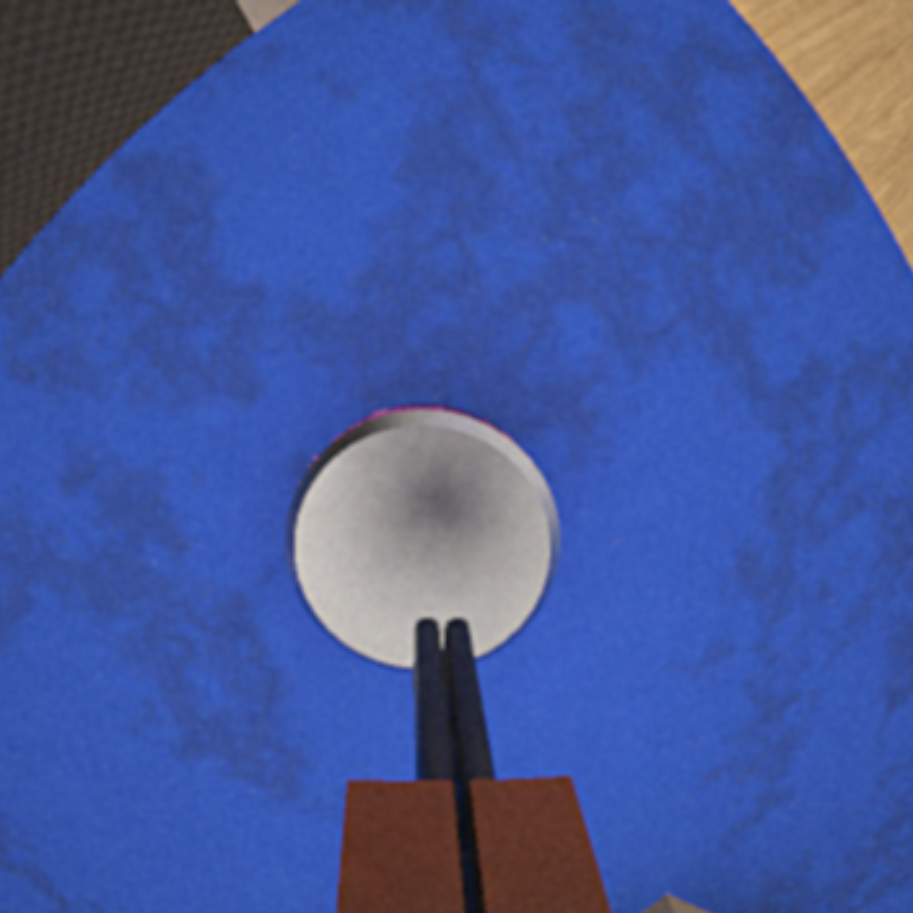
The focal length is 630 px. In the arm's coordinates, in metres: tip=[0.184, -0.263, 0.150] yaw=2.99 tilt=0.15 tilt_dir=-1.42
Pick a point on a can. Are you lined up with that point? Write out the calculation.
Can: pixel (421, 533)
Going straight down, the gripper lands at: (437, 572)
Offset right in the picture ≈ -0.005 m
Offset up in the picture ≈ 0.012 m
Picture right, in the arm's axes = (cos(yaw), sin(yaw)) = (cos(2.99), sin(2.99)) = (-0.989, 0.151)
Picture up, in the arm's axes = (-sin(yaw), cos(yaw)) = (-0.151, -0.989)
Move = offset right × picture right + offset up × picture up = -0.005 × (-0.989, 0.151) + 0.012 × (-0.151, -0.989) = (0.003, -0.013) m
Goal = tip + move = (0.184, -0.263) + (0.003, -0.013) = (0.187, -0.276) m
Length of the move = √(0.003² + (-0.013)²) = 0.013 m
Lined up (within 0.02 m)? 0.013 < 0.02, so yes
